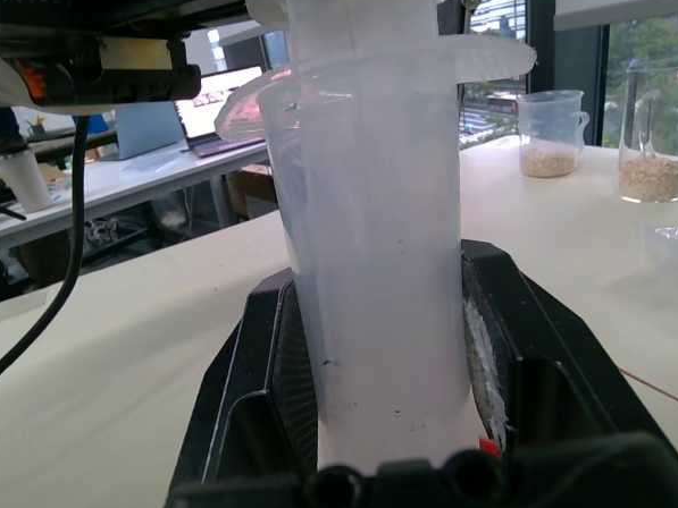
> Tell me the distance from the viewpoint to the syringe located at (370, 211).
From the viewpoint of this photo, the syringe located at (370, 211) is 7.4 cm away.
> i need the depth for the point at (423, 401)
The camera sees the point at (423, 401) at a depth of 8.3 cm.
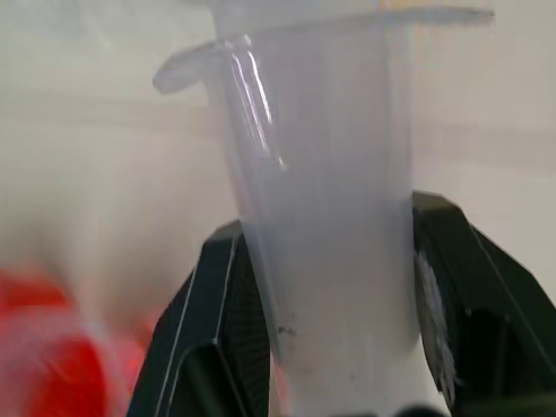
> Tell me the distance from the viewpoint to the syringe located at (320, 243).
From the viewpoint of this photo, the syringe located at (320, 243) is 7.5 cm away.
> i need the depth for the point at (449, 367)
The camera sees the point at (449, 367) at a depth of 6.5 cm.
